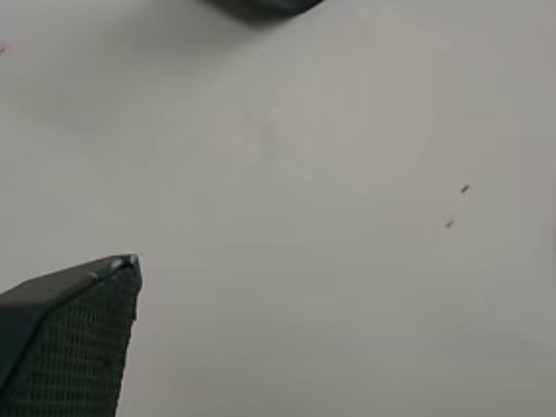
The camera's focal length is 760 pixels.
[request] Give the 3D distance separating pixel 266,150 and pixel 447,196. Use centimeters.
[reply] approximately 5.7 cm
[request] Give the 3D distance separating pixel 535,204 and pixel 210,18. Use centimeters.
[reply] approximately 14.1 cm
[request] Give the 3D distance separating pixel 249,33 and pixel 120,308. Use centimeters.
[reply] approximately 18.7 cm
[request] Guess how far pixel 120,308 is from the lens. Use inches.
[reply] approximately 3.9 in
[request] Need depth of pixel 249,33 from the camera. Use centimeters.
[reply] approximately 27.0 cm
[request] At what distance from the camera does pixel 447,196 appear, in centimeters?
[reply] approximately 20.7 cm
